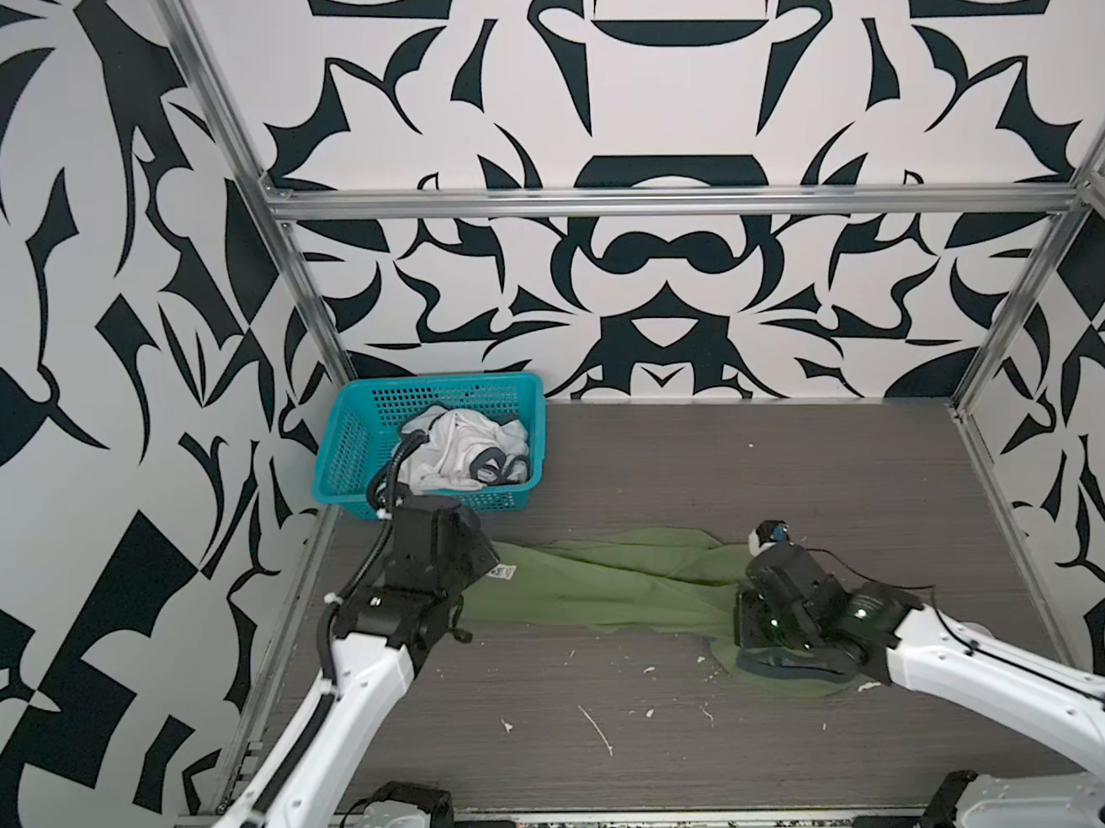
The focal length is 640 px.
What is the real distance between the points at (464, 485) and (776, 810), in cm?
61.6
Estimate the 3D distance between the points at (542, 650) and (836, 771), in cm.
42.6
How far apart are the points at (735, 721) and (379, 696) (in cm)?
51.2
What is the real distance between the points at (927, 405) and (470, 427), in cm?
87.3
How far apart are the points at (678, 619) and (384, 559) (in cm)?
46.4
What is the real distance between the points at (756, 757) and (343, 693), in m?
0.543
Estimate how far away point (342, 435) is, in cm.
106.9
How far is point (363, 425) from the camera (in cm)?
114.9
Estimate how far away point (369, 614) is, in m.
0.556
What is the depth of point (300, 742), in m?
0.451
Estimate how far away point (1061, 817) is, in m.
0.528
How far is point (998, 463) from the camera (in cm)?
119.3
